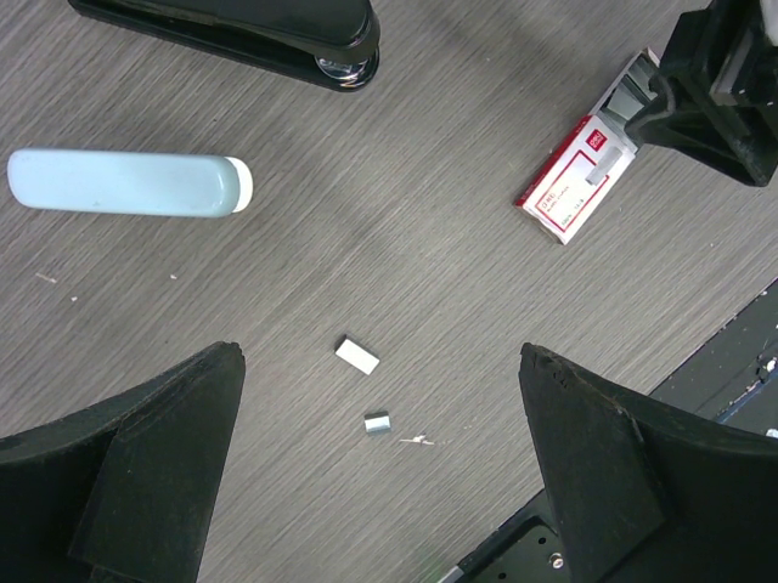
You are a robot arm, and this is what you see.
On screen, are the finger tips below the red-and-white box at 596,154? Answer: yes
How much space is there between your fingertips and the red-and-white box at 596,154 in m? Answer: 0.209
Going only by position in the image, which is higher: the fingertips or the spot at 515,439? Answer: the fingertips
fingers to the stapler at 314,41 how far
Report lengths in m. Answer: 0.135
